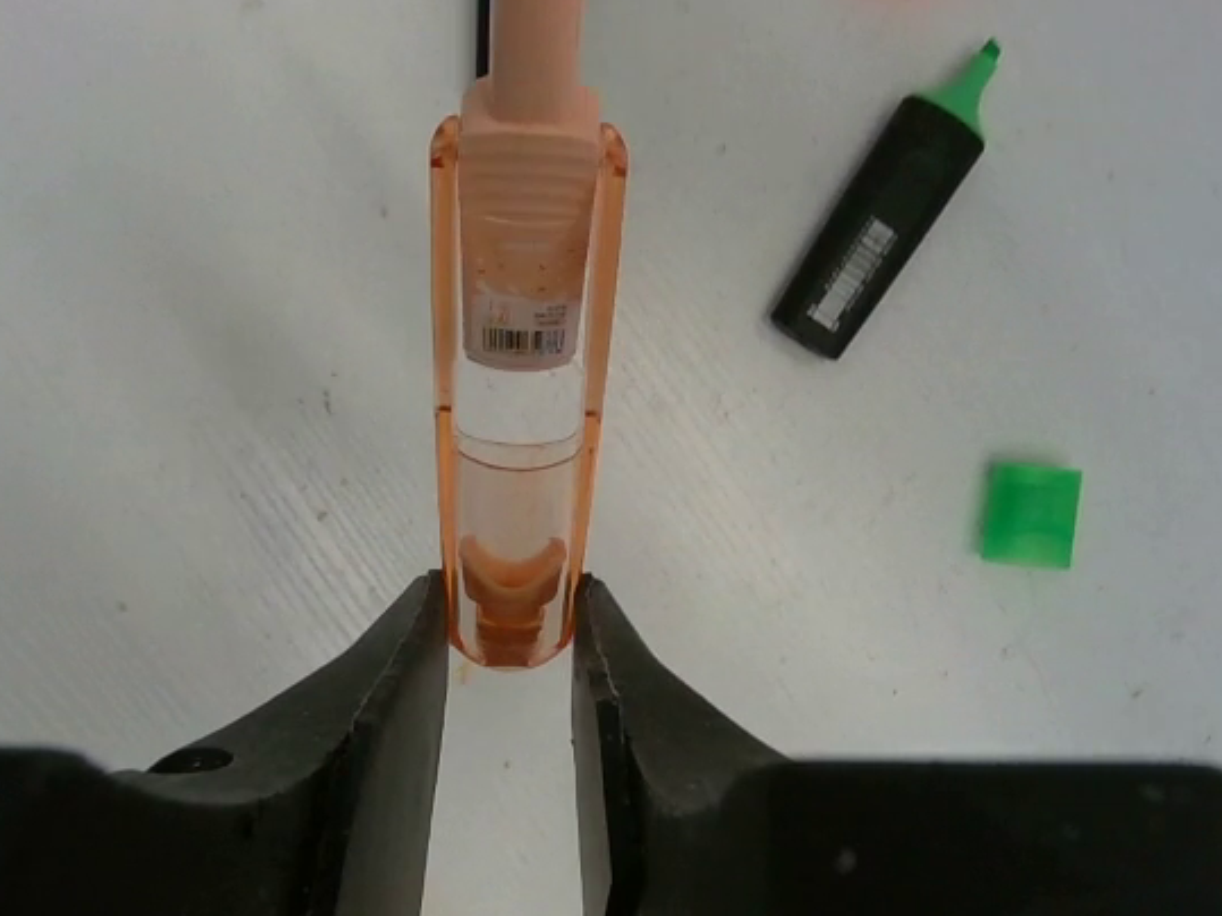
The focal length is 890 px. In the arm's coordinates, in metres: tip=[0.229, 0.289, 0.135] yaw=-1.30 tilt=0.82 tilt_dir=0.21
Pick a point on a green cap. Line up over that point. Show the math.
Green cap: at (960, 98)
Where the gripper would land: (511, 597)
Error right in the image ≈ 0.128 m
Error up in the image ≈ 0.123 m
Image right, in the arm's axes = (cos(yaw), sin(yaw)) = (cos(-1.30), sin(-1.30)) = (0.267, -0.964)
Image up, in the arm's axes = (-sin(yaw), cos(yaw)) = (0.964, 0.267)
Move = error right × image right + error up × image up = 0.128 × (0.267, -0.964) + 0.123 × (0.964, 0.267) = (0.153, -0.091) m
Goal = tip + move = (0.229, 0.289) + (0.153, -0.091) = (0.382, 0.198) m
Length of the move = √(0.153² + (-0.091)²) = 0.178 m
Lined up before the move (within 0.02 m)? 0.178 ≥ 0.02, so no
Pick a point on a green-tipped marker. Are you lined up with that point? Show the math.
Green-tipped marker: at (928, 146)
Where the gripper would land: (511, 597)
Error right in the image ≈ 0.117 m
Error up in the image ≈ 0.109 m
Image right, in the arm's axes = (cos(yaw), sin(yaw)) = (cos(-1.30), sin(-1.30)) = (0.267, -0.964)
Image up, in the arm's axes = (-sin(yaw), cos(yaw)) = (0.964, 0.267)
Move = error right × image right + error up × image up = 0.117 × (0.267, -0.964) + 0.109 × (0.964, 0.267) = (0.136, -0.084) m
Goal = tip + move = (0.229, 0.289) + (0.136, -0.084) = (0.365, 0.205) m
Length of the move = √(0.136² + (-0.084)²) = 0.160 m
Lined up (within 0.02 m)? 0.160 ≥ 0.02, so no
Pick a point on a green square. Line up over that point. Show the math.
Green square: at (1030, 518)
Where the gripper would land: (511, 597)
Error right in the image ≈ 0.157 m
Error up in the image ≈ 0.003 m
Image right, in the arm's axes = (cos(yaw), sin(yaw)) = (cos(-1.30), sin(-1.30)) = (0.267, -0.964)
Image up, in the arm's axes = (-sin(yaw), cos(yaw)) = (0.964, 0.267)
Move = error right × image right + error up × image up = 0.157 × (0.267, -0.964) + 0.003 × (0.964, 0.267) = (0.045, -0.151) m
Goal = tip + move = (0.229, 0.289) + (0.045, -0.151) = (0.274, 0.138) m
Length of the move = √(0.045² + (-0.151)²) = 0.158 m
Lined up before the move (within 0.02 m)? 0.158 ≥ 0.02, so no
